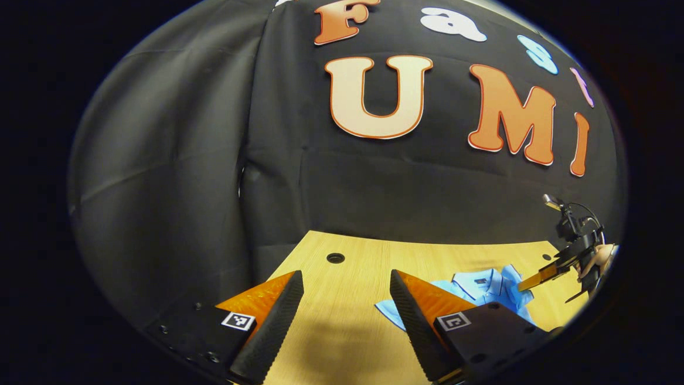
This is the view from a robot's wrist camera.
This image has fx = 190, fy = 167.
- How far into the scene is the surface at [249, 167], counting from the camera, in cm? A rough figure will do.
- It's roughly 56cm from the lens.
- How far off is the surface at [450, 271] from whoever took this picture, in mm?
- I'd say 451mm.
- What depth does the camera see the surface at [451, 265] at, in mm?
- That's 478mm.
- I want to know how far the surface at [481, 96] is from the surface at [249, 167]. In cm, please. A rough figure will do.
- They're about 75cm apart.
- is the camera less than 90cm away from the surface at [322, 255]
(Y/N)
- Y.
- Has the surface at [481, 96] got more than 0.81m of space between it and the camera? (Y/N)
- N.
